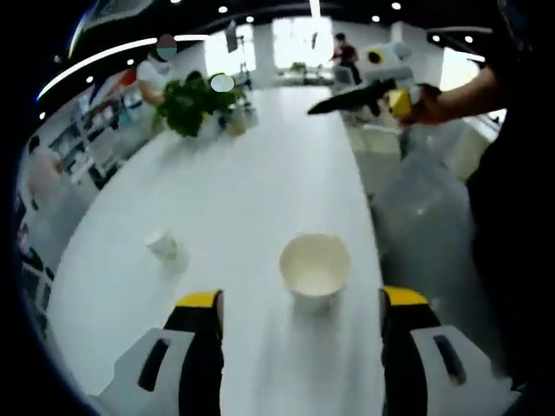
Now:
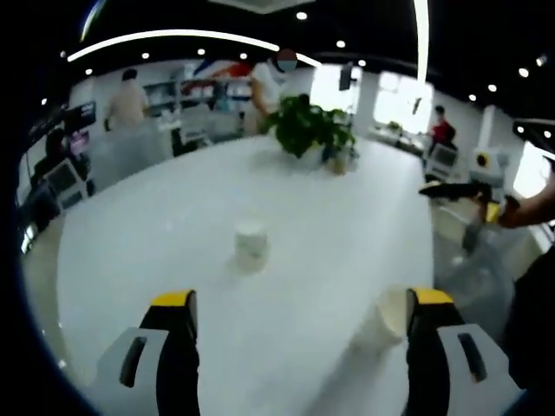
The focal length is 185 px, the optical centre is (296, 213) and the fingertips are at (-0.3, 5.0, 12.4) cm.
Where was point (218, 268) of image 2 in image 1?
[154, 283]
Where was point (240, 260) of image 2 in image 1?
[166, 266]
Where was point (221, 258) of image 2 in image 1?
[154, 272]
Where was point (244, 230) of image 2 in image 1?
[151, 239]
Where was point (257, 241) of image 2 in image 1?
[165, 243]
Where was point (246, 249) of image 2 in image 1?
[161, 254]
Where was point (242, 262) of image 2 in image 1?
[168, 266]
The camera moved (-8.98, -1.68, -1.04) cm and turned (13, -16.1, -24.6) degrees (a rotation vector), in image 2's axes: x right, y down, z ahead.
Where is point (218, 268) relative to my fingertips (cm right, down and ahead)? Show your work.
Match in image 1: (154, 283)
Lens distortion: too large to triangulate
Estimated depth: about 31.6 cm
Right of the camera: about -14.8 cm
Down from the camera: about 10.4 cm
Offset = (right, down, depth) - fingertips = (-14.8, 10.4, 31.6) - (-0.3, 5.0, 12.4) = (-14.5, 5.4, 19.2) cm
Between the fingers? no
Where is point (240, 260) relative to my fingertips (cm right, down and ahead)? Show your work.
Match in image 1: (166, 266)
Lens distortion: too large to triangulate
Estimated depth: about 32.1 cm
Right of the camera: about -10.3 cm
Down from the camera: about 8.7 cm
Offset = (right, down, depth) - fingertips = (-10.3, 8.7, 32.1) - (-0.3, 5.0, 12.4) = (-10.0, 3.7, 19.7) cm
Between the fingers? no
